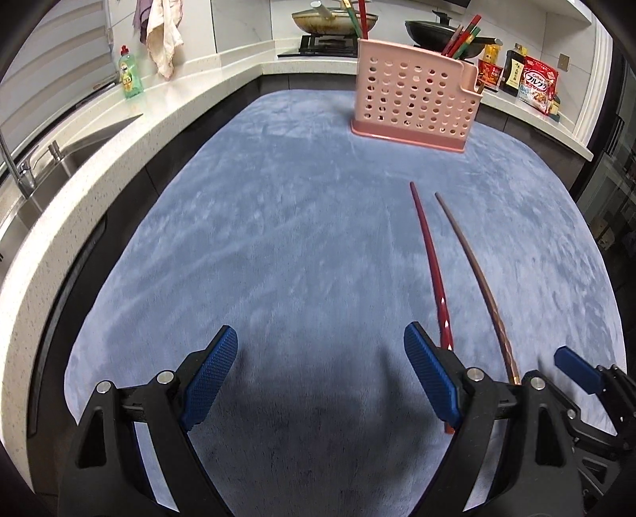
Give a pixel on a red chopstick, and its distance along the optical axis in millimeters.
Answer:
(433, 262), 186 millimeters

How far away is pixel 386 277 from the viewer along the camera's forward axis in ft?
0.59

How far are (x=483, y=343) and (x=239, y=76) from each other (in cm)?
66.0

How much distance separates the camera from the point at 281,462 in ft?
0.35

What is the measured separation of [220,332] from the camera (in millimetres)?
106

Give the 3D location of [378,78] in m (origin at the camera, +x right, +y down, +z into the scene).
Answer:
(0.076, -0.229, 0.244)

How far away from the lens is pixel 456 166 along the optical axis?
0.28 metres

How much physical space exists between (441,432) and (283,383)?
109mm

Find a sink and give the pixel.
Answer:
(58, 180)

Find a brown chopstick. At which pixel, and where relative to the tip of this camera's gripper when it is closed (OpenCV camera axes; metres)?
[483,281], offset (0.144, -0.014, 0.047)

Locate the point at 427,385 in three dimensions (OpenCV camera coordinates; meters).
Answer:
(0.045, 0.053, 0.084)

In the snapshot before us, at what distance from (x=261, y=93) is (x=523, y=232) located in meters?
0.75

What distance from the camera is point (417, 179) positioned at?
0.26 metres

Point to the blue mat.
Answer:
[298, 247]

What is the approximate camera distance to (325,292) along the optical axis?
17.2 centimetres

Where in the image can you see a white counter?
[119,131]

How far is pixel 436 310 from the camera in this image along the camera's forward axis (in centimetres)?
16.4

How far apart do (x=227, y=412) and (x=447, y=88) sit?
0.41 meters

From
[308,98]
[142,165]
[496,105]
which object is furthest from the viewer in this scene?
[496,105]

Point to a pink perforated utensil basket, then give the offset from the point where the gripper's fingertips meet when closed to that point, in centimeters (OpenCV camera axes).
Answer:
(415, 103), offset (13.0, -24.1, 13.2)

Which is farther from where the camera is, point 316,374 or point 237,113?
point 237,113

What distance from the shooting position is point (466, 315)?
0.16 m

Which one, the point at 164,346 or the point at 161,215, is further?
the point at 161,215
